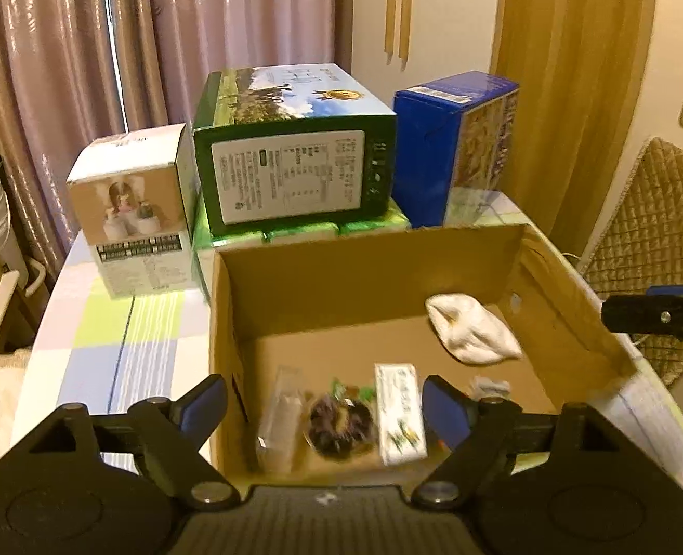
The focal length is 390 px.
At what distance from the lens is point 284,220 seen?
41.8 cm

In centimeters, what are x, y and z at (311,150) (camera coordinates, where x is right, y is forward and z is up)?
(-3.0, 37.2, 12.6)

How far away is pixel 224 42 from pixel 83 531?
138.3 centimetres

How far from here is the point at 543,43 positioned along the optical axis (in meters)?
0.56

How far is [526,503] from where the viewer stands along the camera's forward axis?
52mm

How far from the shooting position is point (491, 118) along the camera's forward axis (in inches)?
19.39

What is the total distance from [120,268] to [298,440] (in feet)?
1.00

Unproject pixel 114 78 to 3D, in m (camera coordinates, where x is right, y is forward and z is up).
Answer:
(-0.761, 1.023, 0.683)

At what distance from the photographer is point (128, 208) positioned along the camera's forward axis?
0.39 m

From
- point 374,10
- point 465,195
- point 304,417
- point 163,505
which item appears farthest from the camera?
point 374,10

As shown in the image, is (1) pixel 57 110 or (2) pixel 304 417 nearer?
(2) pixel 304 417

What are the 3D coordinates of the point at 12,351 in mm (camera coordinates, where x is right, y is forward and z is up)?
(-1061, 902, -232)

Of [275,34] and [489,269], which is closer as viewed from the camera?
[489,269]

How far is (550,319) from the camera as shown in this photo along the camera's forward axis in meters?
0.37

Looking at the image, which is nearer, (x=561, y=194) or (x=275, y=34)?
(x=561, y=194)

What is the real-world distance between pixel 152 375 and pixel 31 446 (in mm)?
361

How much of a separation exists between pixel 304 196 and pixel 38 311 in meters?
1.39

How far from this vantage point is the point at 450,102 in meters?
0.41

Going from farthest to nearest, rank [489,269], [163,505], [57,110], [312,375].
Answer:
[57,110]
[489,269]
[312,375]
[163,505]

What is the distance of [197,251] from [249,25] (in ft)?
3.48

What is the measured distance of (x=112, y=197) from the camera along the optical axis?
36.8 centimetres

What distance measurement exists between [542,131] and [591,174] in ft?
0.88

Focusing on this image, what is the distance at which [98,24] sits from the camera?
871 millimetres
